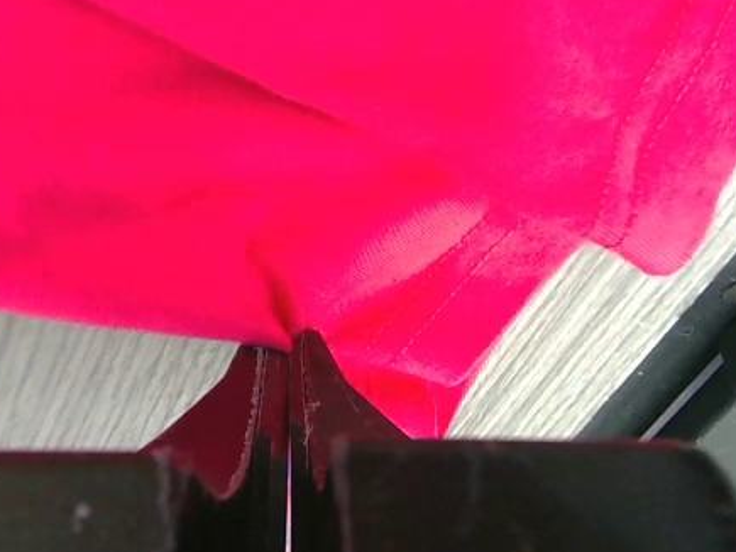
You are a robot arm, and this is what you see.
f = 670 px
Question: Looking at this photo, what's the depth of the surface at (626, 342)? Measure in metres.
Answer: 0.195 m

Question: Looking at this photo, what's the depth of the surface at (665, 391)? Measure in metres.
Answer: 0.238 m

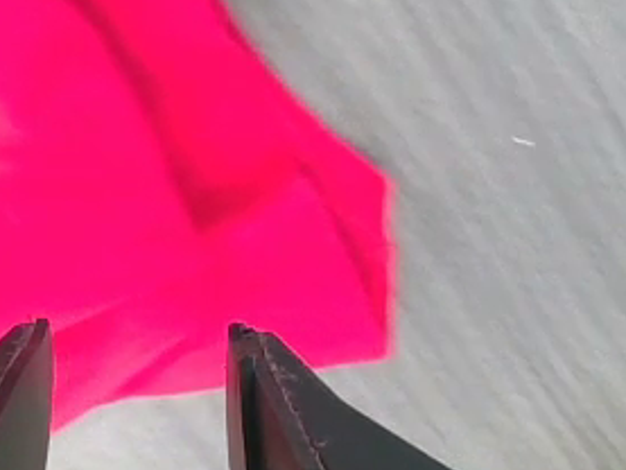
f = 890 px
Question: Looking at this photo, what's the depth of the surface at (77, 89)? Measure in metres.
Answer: 0.240 m

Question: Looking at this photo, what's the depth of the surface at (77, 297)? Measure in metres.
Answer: 0.246 m

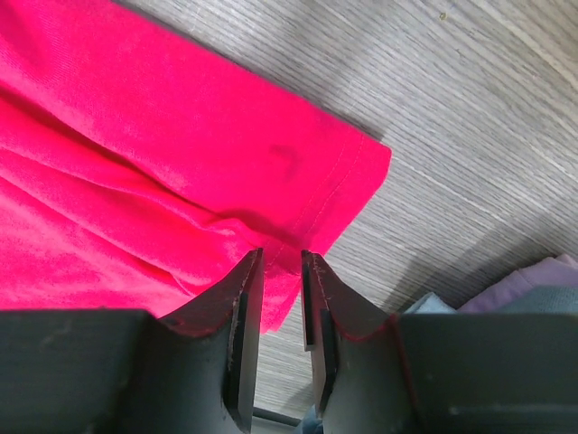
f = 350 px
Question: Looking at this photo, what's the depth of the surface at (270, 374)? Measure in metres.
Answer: 0.256 m

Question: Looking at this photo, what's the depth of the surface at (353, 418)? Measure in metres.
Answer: 0.060 m

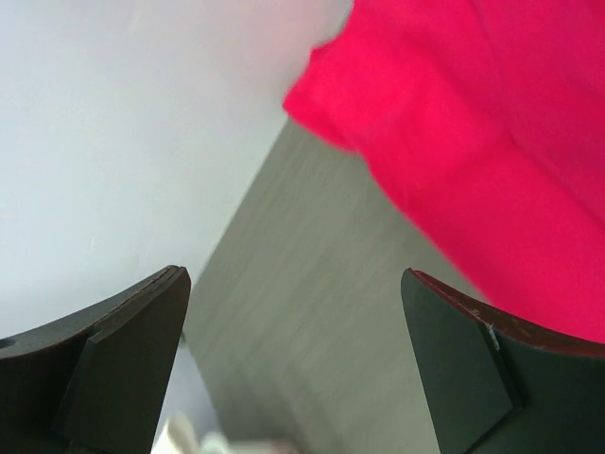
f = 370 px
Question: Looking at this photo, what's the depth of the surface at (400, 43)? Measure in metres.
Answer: 0.327 m

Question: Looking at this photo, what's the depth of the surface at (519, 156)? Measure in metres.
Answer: 0.257 m

